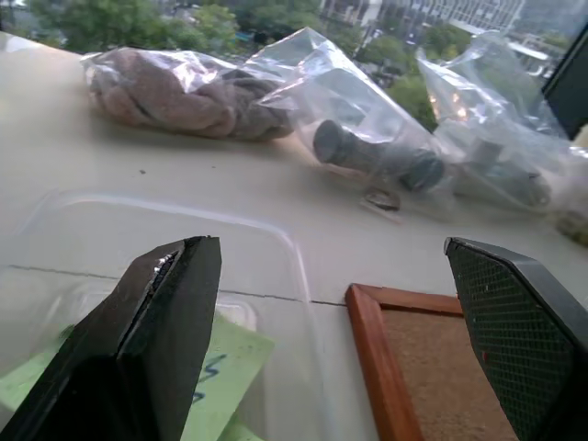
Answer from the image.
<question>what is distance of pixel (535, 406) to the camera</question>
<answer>64 mm from the camera.</answer>
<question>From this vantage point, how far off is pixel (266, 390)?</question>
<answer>184 mm or so.</answer>
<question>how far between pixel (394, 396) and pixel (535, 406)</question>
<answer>Close to 158 mm.</answer>
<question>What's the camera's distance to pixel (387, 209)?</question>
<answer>Roughly 391 mm.</answer>
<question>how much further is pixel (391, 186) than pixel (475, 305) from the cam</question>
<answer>Looks like 341 mm.</answer>
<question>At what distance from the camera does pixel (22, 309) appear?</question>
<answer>185 mm, roughly.</answer>
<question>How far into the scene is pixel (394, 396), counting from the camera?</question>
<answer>About 207 mm from the camera.</answer>
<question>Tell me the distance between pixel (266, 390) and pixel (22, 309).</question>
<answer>That's roughly 134 mm.</answer>
